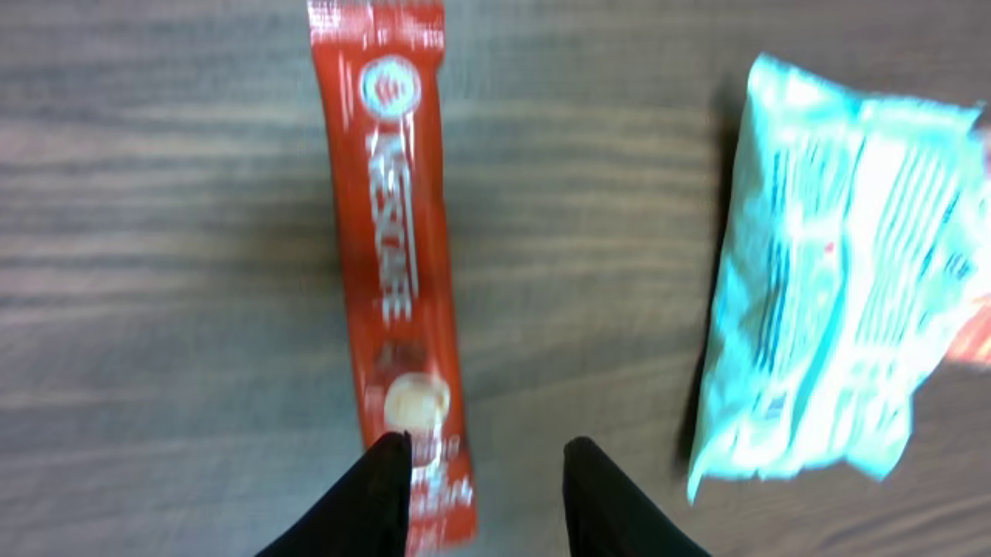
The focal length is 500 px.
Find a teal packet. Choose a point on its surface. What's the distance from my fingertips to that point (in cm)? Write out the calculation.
Where the fingertips would meet: pixel (489, 460), depth ≈ 9.5 cm
Teal packet: pixel (855, 260), depth ≈ 14.5 cm
Forward = object depth − fingertip depth = 14.5 − 9.5 = 5.0 cm
Right of the fingertips ≈ 10.7 cm
Down from the fingertips ≈ -3.9 cm
Straight-line distance = √(forward² + right² + down²) = √(5.0² + 10.7² + (-3.9)²) = 12.4 cm
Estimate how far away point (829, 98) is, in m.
0.14
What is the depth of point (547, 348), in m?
0.16
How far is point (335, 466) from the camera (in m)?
0.15
